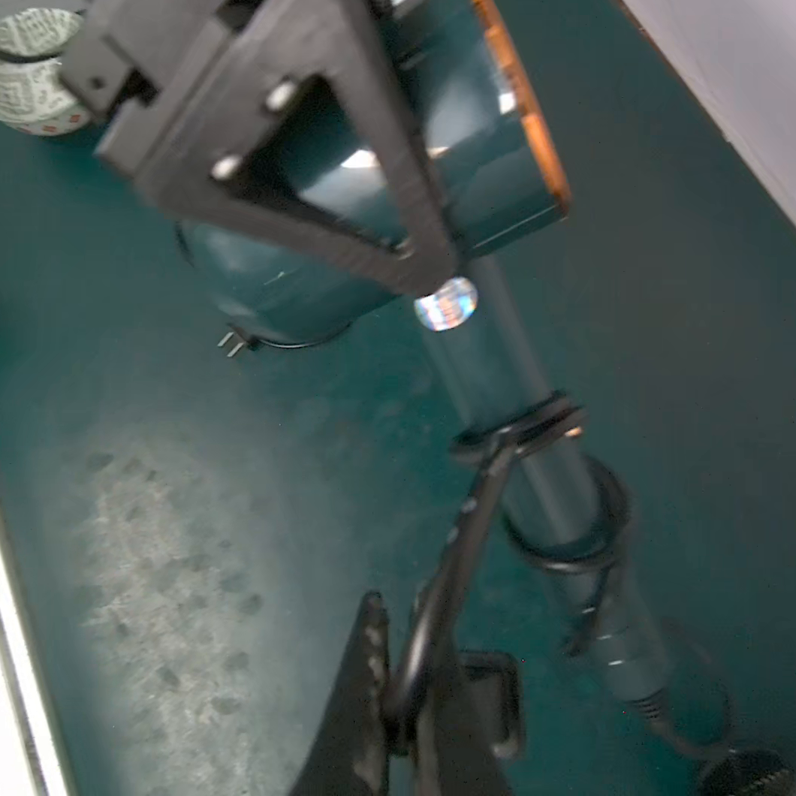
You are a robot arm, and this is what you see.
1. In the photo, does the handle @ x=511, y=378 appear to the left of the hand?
nope
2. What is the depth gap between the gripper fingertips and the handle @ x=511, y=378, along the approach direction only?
roughly 7.8 centimeters
